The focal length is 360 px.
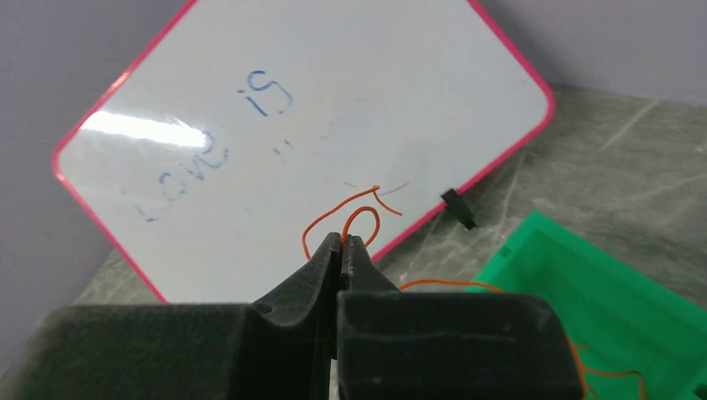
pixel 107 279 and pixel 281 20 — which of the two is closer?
pixel 281 20

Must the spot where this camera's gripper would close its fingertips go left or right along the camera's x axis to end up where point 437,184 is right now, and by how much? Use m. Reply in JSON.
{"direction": "right", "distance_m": 0.075}

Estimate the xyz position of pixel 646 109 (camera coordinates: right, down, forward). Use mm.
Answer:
(254, -79, 317)

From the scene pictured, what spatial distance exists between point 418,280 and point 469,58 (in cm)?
20.4

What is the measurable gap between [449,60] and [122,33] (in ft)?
1.734

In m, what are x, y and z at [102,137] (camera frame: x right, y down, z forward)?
(-0.261, -0.061, 0.364)

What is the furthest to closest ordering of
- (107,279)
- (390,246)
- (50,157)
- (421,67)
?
(107,279), (50,157), (390,246), (421,67)

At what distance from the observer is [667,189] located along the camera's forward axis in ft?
0.922

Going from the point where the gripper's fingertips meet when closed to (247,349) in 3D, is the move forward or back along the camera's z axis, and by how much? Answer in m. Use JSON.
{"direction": "back", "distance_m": 0.115}

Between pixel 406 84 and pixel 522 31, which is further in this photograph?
pixel 522 31

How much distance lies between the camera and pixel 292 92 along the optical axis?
333 millimetres

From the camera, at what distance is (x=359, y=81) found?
0.323 m

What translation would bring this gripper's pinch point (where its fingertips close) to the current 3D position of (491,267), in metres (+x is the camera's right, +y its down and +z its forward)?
(0.092, 0.027, 0.088)

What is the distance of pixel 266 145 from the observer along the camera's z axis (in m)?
0.342

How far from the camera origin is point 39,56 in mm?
498

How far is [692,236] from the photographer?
26.1cm

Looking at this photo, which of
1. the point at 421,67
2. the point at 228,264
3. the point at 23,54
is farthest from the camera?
the point at 23,54

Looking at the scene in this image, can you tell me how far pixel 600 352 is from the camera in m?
0.253

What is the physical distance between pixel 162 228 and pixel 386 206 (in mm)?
230

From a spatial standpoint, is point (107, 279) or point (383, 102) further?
point (107, 279)

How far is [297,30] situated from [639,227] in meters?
0.327

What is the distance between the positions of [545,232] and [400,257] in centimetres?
15.7

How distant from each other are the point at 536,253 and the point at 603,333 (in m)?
0.075

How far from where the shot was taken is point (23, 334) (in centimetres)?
58.5

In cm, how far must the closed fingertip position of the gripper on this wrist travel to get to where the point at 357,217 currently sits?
18.9

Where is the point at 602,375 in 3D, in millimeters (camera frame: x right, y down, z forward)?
(167, 122, 246)

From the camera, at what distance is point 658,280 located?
25.8 cm
